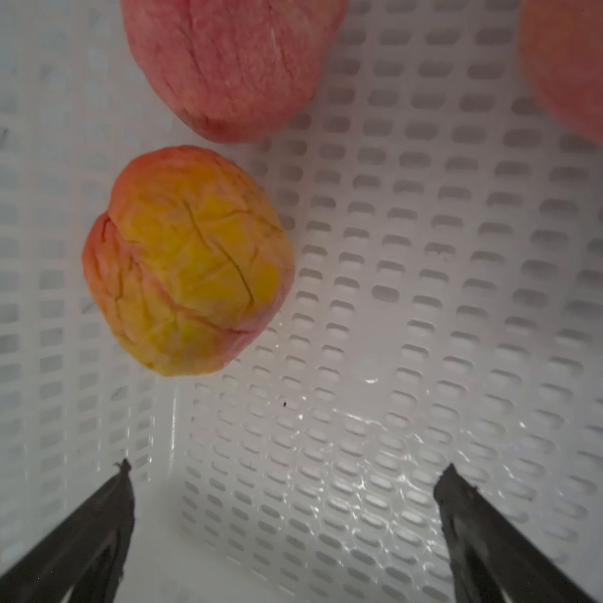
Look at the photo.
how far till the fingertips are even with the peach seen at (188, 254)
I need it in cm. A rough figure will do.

3 centimeters.

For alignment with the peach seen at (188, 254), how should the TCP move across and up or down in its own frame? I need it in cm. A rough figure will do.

Move 3 centimeters to the left and 6 centimeters up.

